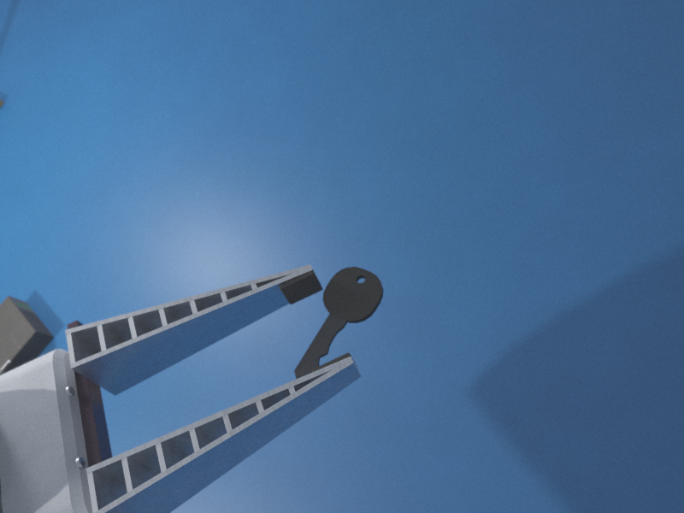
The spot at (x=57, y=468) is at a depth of ten inches.
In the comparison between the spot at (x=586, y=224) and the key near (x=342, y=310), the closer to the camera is the key near (x=342, y=310).
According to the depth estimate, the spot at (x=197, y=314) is eleven inches from the camera.
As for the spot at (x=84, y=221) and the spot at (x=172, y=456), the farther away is the spot at (x=84, y=221).
